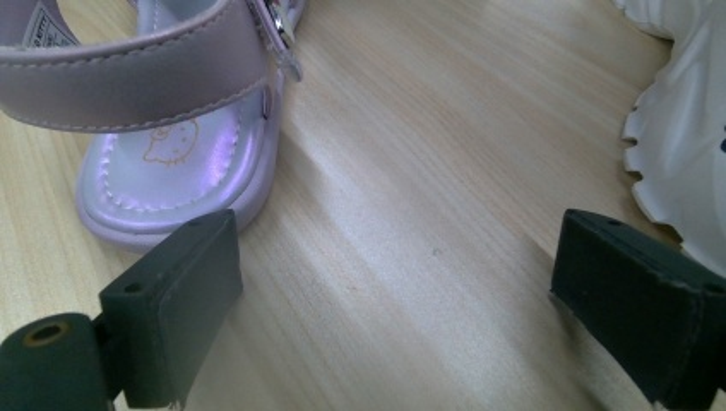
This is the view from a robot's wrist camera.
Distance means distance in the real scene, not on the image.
Euclidean the point at (622, 136)–the point at (411, 235)	8.0 centimetres
the point at (447, 38) z-depth	14.7 centimetres
depth reading for the point at (622, 136)	12.3 centimetres
the point at (447, 38) to the point at (357, 377) straight line	12.7 centimetres
the point at (357, 377) z distance from camera	9.0 centimetres
